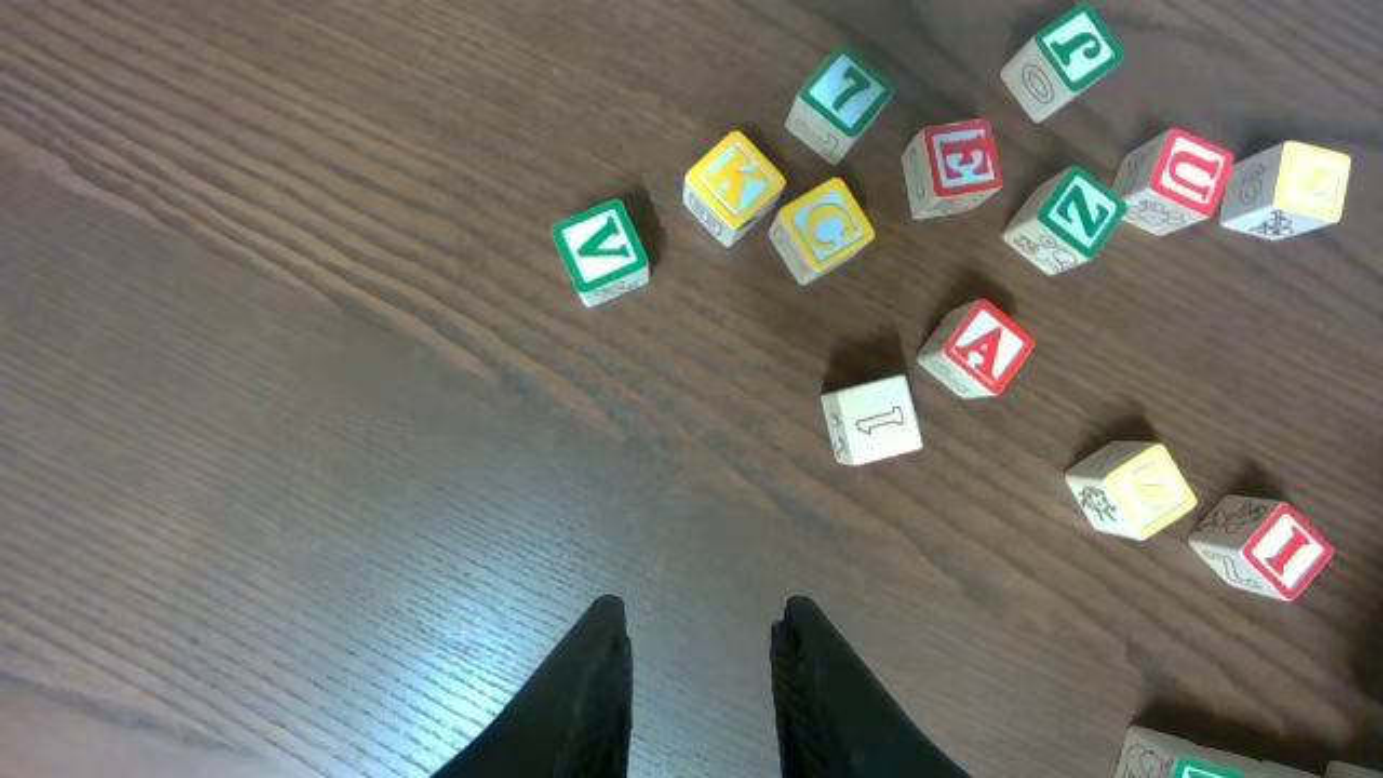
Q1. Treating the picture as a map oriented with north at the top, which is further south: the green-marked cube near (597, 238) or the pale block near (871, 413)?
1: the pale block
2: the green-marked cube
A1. 1

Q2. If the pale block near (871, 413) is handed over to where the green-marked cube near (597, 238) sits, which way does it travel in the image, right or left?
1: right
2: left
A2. 2

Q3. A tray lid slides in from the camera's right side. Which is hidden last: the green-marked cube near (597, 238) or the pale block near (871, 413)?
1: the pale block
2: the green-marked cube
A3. 2

